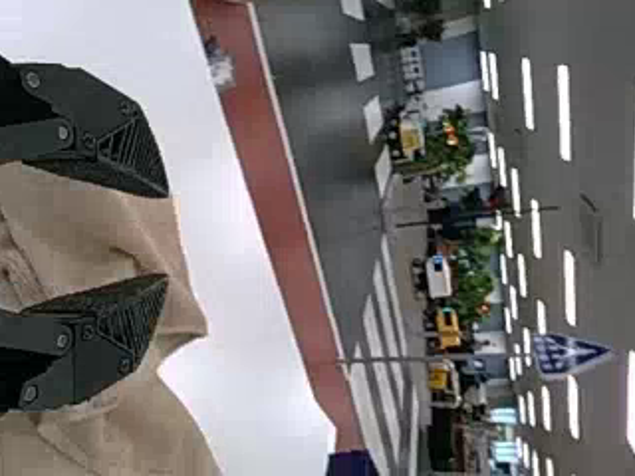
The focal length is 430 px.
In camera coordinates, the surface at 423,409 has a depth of 28 ft.
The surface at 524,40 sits 25 ft from the camera.
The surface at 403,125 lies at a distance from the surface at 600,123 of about 15 ft.
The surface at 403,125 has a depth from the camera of 29 ft.
